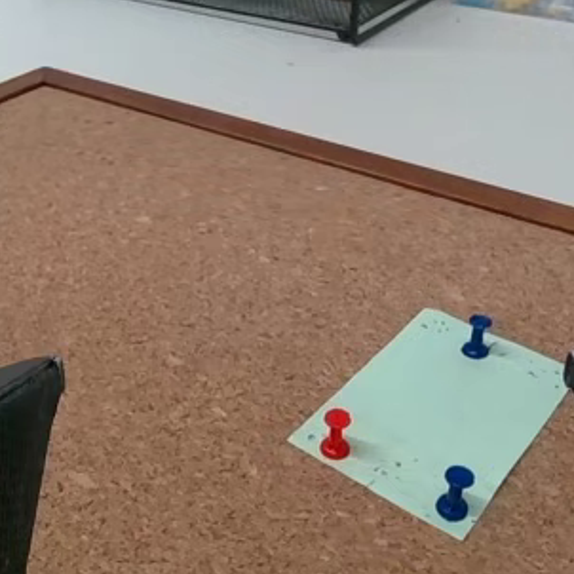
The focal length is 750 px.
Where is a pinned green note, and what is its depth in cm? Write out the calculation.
Location: (434, 419)
Endpoints: (364, 367), (519, 458)
Span in the image = √((519 - 364)² + (458 - 367)²) = 180 px
Physical span ≈ 4.9 cm
Depth = focal length × physical span / span in the image = 750 × 4.9 / 180 = 20.4 cm
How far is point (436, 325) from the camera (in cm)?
23.4
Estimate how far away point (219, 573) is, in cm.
16.3
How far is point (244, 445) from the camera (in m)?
0.19
